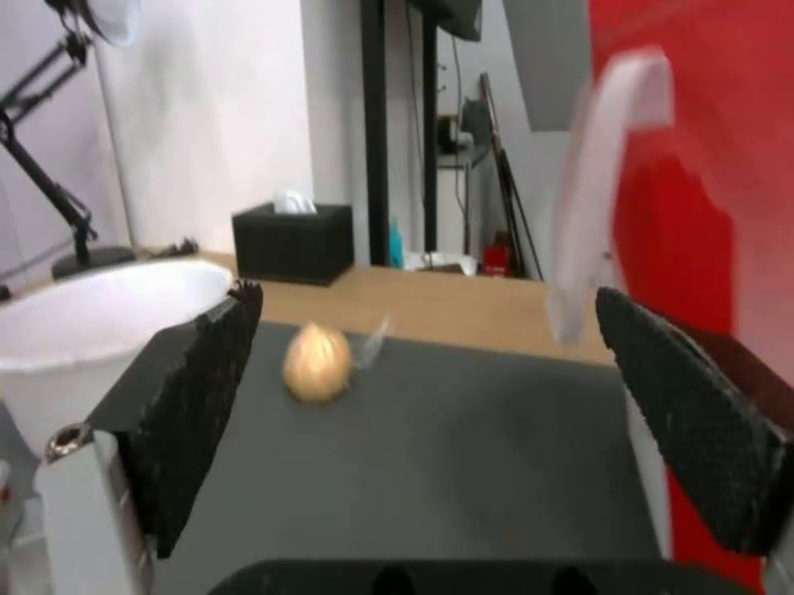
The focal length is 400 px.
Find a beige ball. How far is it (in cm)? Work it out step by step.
Location: (318, 373)
Opposite edges: (285, 354), (349, 375)
Apparent span = sqrt((349 - 285)**2 + (375 - 354)**2) = 67 px
True span ~ 7.3 cm
Distance from the camera = focal length * true span / apparent span = 400 * 7.3 / 67 = 43.6 cm
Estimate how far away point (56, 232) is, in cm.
106.4
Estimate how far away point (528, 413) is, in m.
0.43
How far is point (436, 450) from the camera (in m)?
0.39
